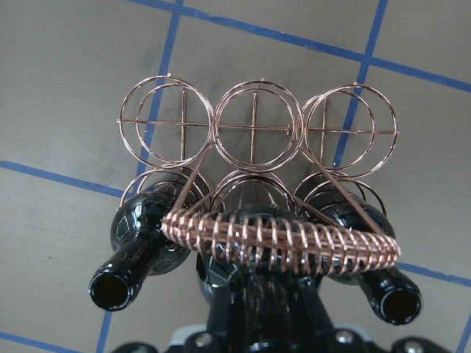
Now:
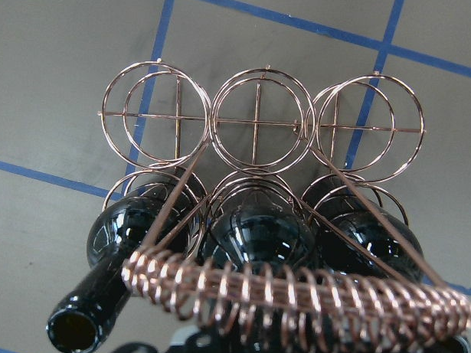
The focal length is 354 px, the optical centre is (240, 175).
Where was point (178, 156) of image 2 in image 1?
[184, 158]
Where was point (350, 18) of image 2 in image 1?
[335, 34]
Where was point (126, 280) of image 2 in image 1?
[165, 231]
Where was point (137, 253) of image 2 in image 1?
[170, 213]
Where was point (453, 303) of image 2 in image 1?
[385, 245]
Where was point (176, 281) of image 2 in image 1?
[199, 228]
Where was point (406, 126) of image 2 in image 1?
[383, 129]
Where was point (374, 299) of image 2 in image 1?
[329, 239]
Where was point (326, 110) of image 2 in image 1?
[314, 116]
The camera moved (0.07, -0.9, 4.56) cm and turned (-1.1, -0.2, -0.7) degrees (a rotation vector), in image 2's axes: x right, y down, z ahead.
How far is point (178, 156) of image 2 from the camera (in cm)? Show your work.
Same point in image 1: (184, 158)
Lens distortion: small
Corrected for the turn = (184, 158) rotated by (1.1, 0.2, 0.7) degrees = (185, 151)
Disparity in x = 185 - 178 = 7 px, too small to triangulate
Estimated depth: about 40.3 cm
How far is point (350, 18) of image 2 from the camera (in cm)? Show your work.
Same point in image 1: (335, 34)
Lens distortion: small
Corrected for the turn = (335, 34) rotated by (1.1, 0.2, 0.7) degrees = (339, 27)
Disparity in x = 339 - 350 = -11 px
Pixels from centre = 339 - 240 = 99 px
Depth = (focal length * move right - pixels from centre * move ahead) / disparity = (354 * 0.07 - 99 * 4.56) / (-11) = (24.78 - 451.44) / (-11) = -426.66 / (-11) = 38.8 cm
